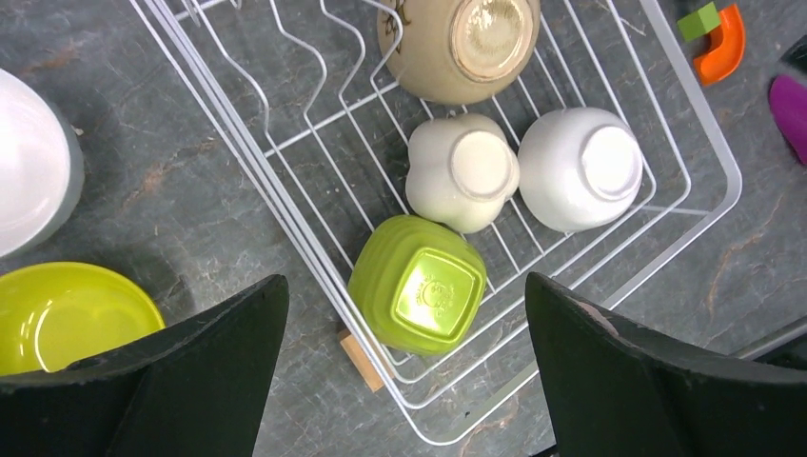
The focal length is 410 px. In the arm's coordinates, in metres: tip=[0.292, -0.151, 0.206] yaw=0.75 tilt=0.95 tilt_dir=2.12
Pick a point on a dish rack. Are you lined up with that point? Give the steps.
Dish rack: at (278, 61)
Spot straight below the gripper: (345, 262)
Offset right in the picture ≈ -0.052 m
Offset up in the picture ≈ 0.159 m
Picture right, in the arm's axes = (cos(yaw), sin(yaw)) = (cos(0.75), sin(0.75)) = (0.732, 0.682)
Picture up, in the arm's axes = (-sin(yaw), cos(yaw)) = (-0.682, 0.732)
Move = offset right * picture right + offset up * picture up = -0.052 * (0.732, 0.682) + 0.159 * (-0.682, 0.732) = (-0.147, 0.081) m
New position = tip + move = (0.292, -0.151) + (-0.147, 0.081) = (0.145, -0.070) m
Distance to move = sqrt((-0.147)^2 + 0.081^2) = 0.168 m
Lined up (within 0.02 m)? 0.168 >= 0.02, so no
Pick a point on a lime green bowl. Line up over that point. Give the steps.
Lime green bowl: at (416, 285)
Spot straight below the gripper: (345, 262)
Offset right in the picture ≈ 0.042 m
Offset up in the picture ≈ -0.014 m
Picture right, in the arm's axes = (cos(yaw), sin(yaw)) = (cos(0.75), sin(0.75)) = (0.732, 0.682)
Picture up, in the arm's axes = (-sin(yaw), cos(yaw)) = (-0.682, 0.732)
Move = offset right * picture right + offset up * picture up = 0.042 * (0.732, 0.682) + (-0.014) * (-0.682, 0.732) = (0.040, 0.018) m
New position = tip + move = (0.292, -0.151) + (0.040, 0.018) = (0.332, -0.133) m
Distance to move = sqrt(0.040^2 + 0.018^2) = 0.044 m
Lined up to begin with (within 0.02 m)? 0.044 >= 0.02, so no
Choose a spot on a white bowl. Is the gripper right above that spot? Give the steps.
White bowl: at (579, 151)
Spot straight below the gripper: (345, 262)
Offset right in the picture ≈ 0.172 m
Offset up in the picture ≈ 0.084 m
Picture right, in the arm's axes = (cos(yaw), sin(yaw)) = (cos(0.75), sin(0.75)) = (0.732, 0.682)
Picture up, in the arm's axes = (-sin(yaw), cos(yaw)) = (-0.682, 0.732)
Move = offset right * picture right + offset up * picture up = 0.172 * (0.732, 0.682) + 0.084 * (-0.682, 0.732) = (0.069, 0.179) m
New position = tip + move = (0.292, -0.151) + (0.069, 0.179) = (0.361, 0.028) m
Distance to move = sqrt(0.069^2 + 0.179^2) = 0.192 m
Lined up (within 0.02 m)? 0.192 >= 0.02, so no
